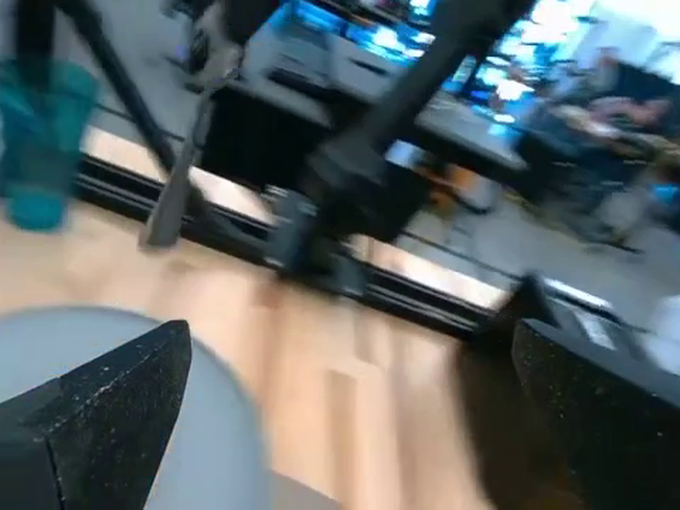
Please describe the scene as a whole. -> Two dark gripper fingers frame a blurred view of a light wood-toned work surface, with a large rounded grey object at the lower left and a translucent teal cup-like object at the upper left. Black arm-like equipment and a dark rail cross the far side of the surface. Beyond it is an indoor space with further tables or equipment, a grey floor and bright bluish-white areas at the top.
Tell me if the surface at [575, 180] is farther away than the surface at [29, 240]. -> Yep.
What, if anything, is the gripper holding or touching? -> The gripper does not appear to be holding or touching anything.
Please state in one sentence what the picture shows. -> The picture is a blurred, tilted view past two dark gripper fingers of a light wooden surface with a round grey object, a teal cup-like object and dark equipment, with a room beyond.
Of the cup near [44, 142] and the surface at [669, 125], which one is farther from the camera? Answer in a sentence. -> The surface at [669, 125] is the more distant one.
